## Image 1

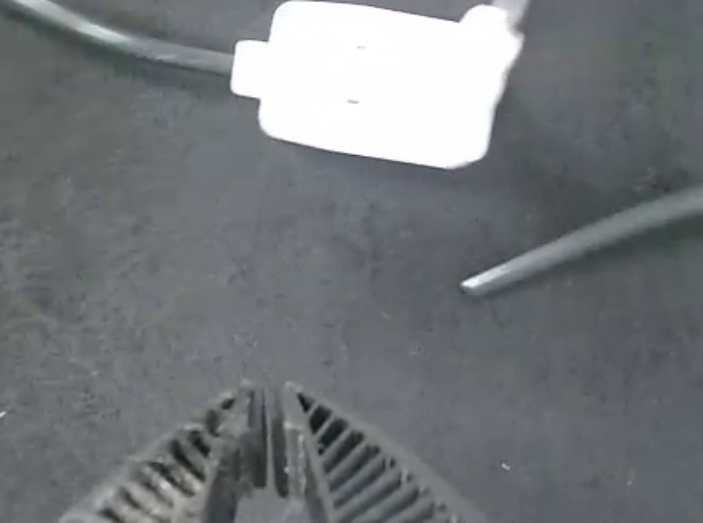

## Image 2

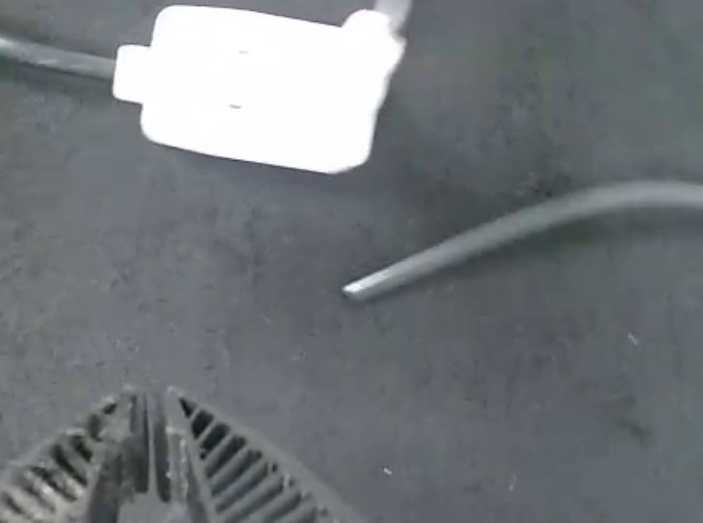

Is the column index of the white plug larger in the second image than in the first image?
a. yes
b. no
b. no

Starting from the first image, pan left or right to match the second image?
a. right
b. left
a. right

